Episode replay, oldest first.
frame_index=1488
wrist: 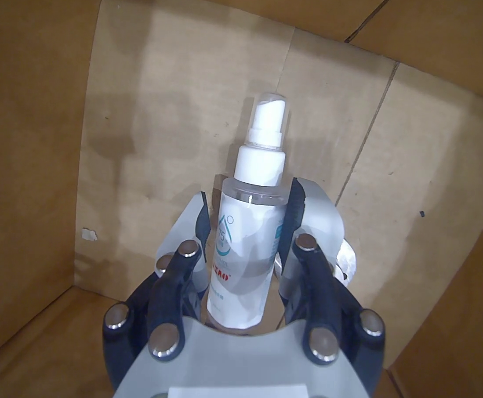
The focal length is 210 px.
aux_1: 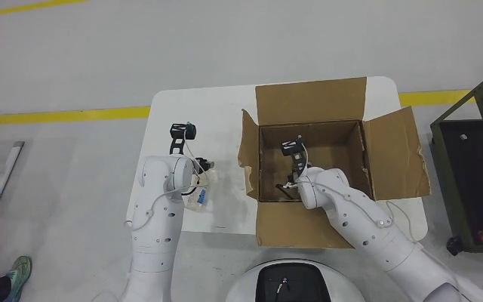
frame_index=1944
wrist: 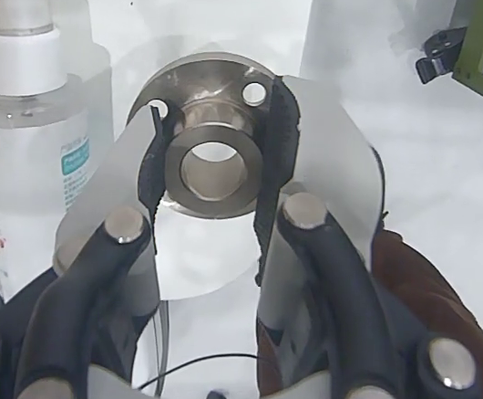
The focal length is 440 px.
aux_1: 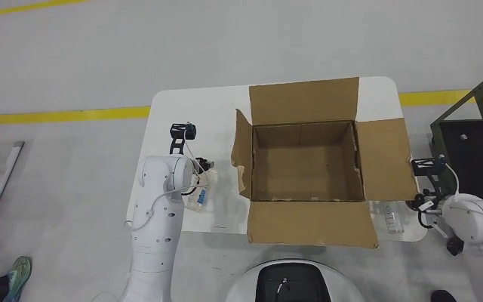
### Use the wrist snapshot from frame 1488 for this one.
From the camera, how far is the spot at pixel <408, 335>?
Around 0.162 metres.

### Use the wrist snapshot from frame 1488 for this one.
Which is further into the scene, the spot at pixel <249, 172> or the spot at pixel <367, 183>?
The spot at pixel <367, 183>.

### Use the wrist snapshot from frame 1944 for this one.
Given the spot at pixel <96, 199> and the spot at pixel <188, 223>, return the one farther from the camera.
The spot at pixel <188, 223>.

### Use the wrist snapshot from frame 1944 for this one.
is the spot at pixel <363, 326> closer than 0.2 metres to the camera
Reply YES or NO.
YES.

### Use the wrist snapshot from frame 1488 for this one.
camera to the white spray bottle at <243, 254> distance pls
Around 0.112 metres.

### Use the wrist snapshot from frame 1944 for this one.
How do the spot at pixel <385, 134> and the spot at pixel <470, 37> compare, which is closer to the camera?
The spot at pixel <470, 37>.

